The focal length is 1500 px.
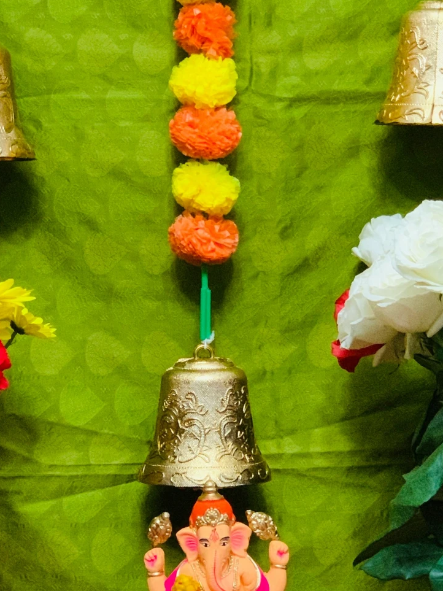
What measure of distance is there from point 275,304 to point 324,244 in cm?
9

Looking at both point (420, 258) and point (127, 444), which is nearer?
point (420, 258)

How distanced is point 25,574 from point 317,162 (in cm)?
61

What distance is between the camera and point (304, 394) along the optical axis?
72.0 inches

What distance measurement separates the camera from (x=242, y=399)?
1.70 m

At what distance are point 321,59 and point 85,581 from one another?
2.28 ft

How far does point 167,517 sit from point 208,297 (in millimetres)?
322

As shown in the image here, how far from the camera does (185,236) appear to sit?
176 centimetres

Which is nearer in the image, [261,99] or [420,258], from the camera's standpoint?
[420,258]

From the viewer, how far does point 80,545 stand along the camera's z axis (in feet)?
5.95

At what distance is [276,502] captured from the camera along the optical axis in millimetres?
1824

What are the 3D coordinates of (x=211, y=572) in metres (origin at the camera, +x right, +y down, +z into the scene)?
(-0.01, 0.28, 1.51)

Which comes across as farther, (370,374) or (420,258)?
(370,374)

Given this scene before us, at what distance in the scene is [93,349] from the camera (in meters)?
1.82

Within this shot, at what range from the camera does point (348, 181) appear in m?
1.83

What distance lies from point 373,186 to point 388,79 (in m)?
0.13

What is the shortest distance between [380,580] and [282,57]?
64 cm

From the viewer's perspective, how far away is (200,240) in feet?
5.73

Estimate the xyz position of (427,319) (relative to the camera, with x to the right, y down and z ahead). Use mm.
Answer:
(210, 24, 1526)

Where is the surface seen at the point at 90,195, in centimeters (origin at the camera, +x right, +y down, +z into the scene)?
(-16, -12, 182)

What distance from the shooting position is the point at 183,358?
1.78 m
